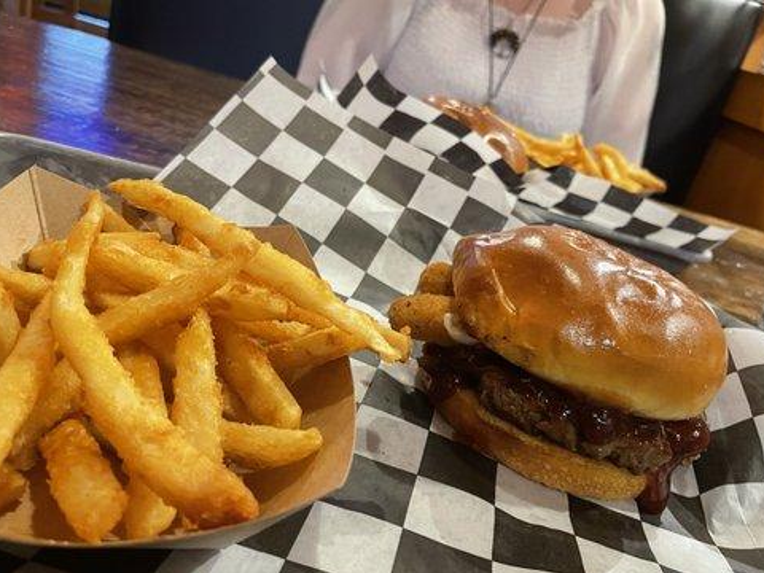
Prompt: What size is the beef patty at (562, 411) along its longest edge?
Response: Approximately 0.106 m

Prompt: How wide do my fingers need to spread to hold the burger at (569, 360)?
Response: Approximately 0.119 m

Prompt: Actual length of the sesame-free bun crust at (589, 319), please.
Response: Approximately 0.108 m

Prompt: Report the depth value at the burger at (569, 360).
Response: Approximately 0.429 m

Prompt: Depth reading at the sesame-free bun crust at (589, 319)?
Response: Approximately 0.432 m

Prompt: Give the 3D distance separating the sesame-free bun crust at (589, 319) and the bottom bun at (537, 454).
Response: Approximately 0.053 m

